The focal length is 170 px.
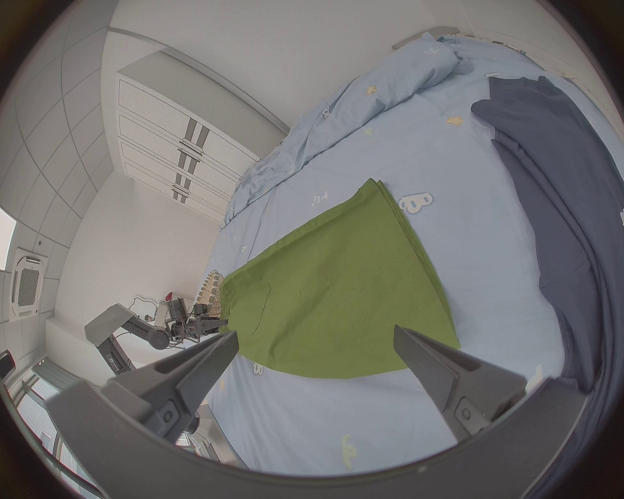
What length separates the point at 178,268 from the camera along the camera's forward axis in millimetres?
2495

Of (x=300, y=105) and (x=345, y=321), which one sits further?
(x=300, y=105)

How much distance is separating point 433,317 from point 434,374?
12.0 centimetres

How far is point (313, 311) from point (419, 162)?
11.74 inches

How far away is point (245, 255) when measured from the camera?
1.968 feet

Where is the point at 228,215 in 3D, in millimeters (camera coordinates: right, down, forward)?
(-580, -247, 1101)

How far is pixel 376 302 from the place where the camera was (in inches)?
7.69

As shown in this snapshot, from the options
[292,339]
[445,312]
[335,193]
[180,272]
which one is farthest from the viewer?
[180,272]

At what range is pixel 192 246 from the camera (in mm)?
2585

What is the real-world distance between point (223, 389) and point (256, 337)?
0.296 m

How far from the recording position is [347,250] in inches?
10.39

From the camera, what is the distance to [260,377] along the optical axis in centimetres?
28.9

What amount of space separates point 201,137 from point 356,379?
1669 mm

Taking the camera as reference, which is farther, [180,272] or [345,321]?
[180,272]

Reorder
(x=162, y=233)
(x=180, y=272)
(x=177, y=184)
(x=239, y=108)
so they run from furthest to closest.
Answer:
(x=180, y=272)
(x=162, y=233)
(x=177, y=184)
(x=239, y=108)

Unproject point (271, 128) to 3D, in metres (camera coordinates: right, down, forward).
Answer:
(-0.377, -1.146, 1.349)

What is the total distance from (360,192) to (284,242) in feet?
0.610

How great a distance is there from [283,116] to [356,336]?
178.4 centimetres

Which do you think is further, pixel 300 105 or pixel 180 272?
pixel 180 272

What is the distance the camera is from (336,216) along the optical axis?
0.971 ft

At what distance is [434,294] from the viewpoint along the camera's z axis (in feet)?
0.496

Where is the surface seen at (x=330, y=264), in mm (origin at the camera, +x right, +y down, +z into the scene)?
(31, 23, 272)

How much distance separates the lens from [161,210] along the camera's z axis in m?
2.103
